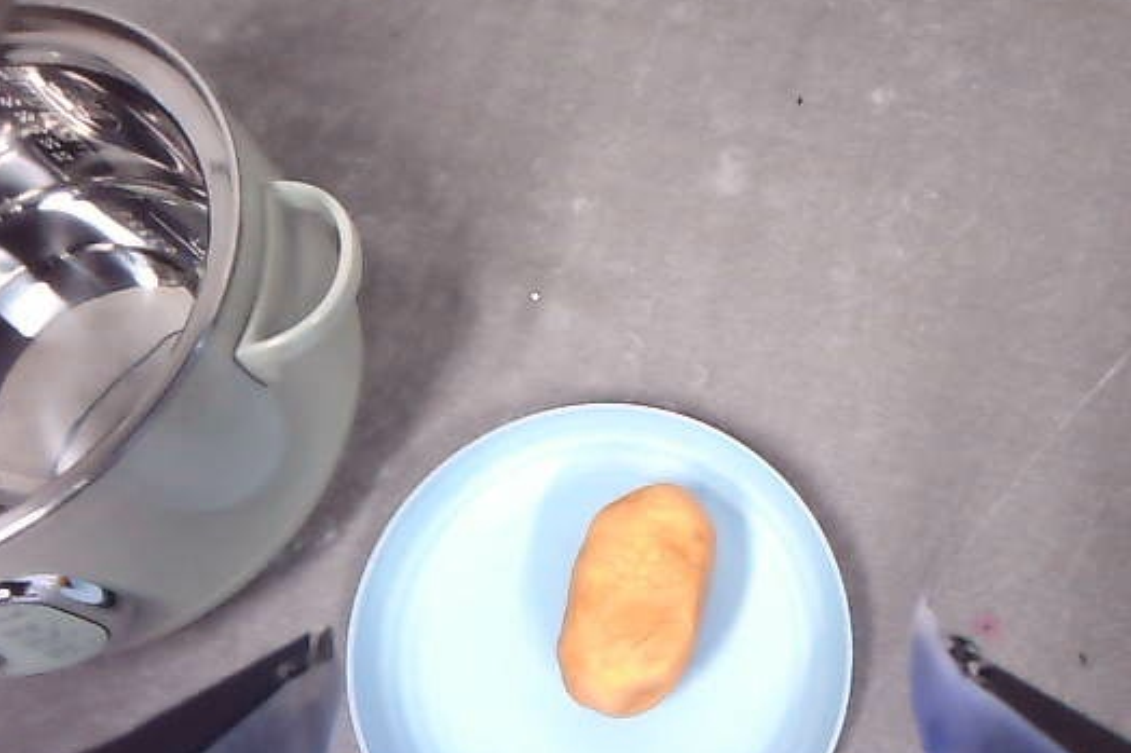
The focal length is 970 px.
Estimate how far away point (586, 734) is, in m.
0.391
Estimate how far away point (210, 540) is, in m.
0.366
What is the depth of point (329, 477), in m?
0.416
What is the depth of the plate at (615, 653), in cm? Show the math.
Actual span ≈ 19.8 cm
Endpoints: (350, 699), (846, 614)
Span in the image = √((846 - 350)² + (699 - 614)²) = 503 px
Distance = focal length × actual span / span in the image = 970 × 19.8 / 503 = 38.2 cm
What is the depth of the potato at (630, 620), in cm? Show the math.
Actual span ≈ 8.8 cm
Endpoints: (609, 712), (664, 484)
Span in the image = √((664 - 609)² + (712 - 484)²) = 235 px
Distance = focal length × actual span / span in the image = 970 × 8.8 / 235 = 36.3 cm
